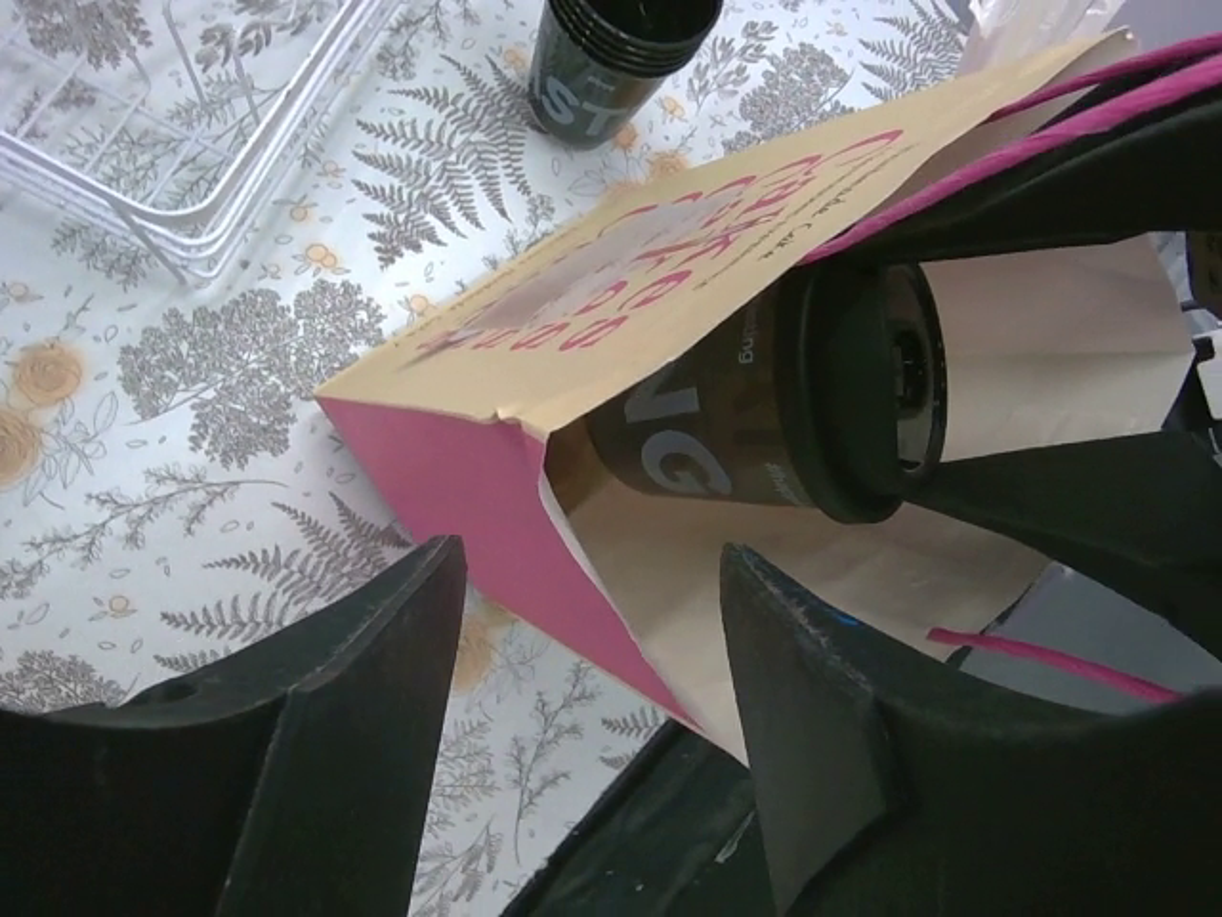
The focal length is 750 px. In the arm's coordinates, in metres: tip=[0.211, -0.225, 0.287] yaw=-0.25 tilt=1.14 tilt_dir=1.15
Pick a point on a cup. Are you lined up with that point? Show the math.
Cup: at (604, 52)
Where the gripper would land, going straight down: (415, 606)
Gap right in the image ≈ 0.062 m
Gap up in the image ≈ 0.268 m
Image right, in the arm's axes = (cos(yaw), sin(yaw)) = (cos(-0.25), sin(-0.25)) = (0.969, -0.247)
Image up, in the arm's axes = (-sin(yaw), cos(yaw)) = (0.247, 0.969)
Move = gap right × image right + gap up × image up = 0.062 × (0.969, -0.247) + 0.268 × (0.247, 0.969) = (0.126, 0.244) m
New position = tip + move = (0.211, -0.225) + (0.126, 0.244) = (0.337, 0.019) m
Length of the move = √(0.126² + 0.244²) = 0.275 m
Lined up (within 0.02 m)? 0.275 ≥ 0.02, so no
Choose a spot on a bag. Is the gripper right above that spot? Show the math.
Bag: at (1020, 383)
Where the gripper would land, going straight down: (415, 606)
Gap right in the image ≈ 0.172 m
Gap up in the image ≈ 0.071 m
Image right, in the arm's axes = (cos(yaw), sin(yaw)) = (cos(-0.25), sin(-0.25)) = (0.969, -0.247)
Image up, in the arm's axes = (-sin(yaw), cos(yaw)) = (0.247, 0.969)
Move = gap right × image right + gap up × image up = 0.172 × (0.969, -0.247) + 0.071 × (0.247, 0.969) = (0.184, 0.026) m
New position = tip + move = (0.211, -0.225) + (0.184, 0.026) = (0.395, -0.199) m
Length of the move = √(0.184² + 0.026²) = 0.186 m
Lined up (within 0.02 m)? 0.186 ≥ 0.02, so no
